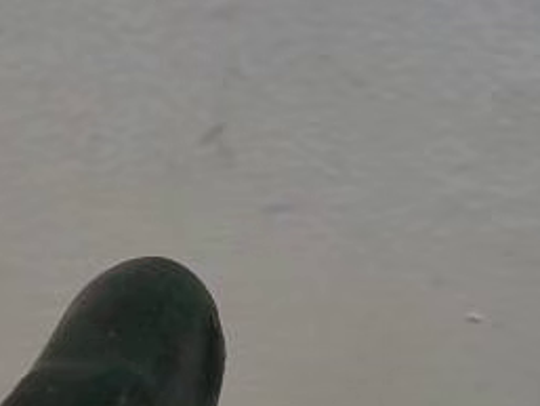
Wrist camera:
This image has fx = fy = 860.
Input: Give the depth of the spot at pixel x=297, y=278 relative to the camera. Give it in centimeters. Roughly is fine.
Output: 29 centimeters
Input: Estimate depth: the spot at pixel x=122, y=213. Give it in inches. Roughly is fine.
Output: 11 inches
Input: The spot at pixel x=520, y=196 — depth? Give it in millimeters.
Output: 264 millimeters
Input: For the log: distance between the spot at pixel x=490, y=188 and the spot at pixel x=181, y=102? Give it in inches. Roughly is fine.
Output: 4 inches
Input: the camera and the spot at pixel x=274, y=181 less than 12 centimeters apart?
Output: No
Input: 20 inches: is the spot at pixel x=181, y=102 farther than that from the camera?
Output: No
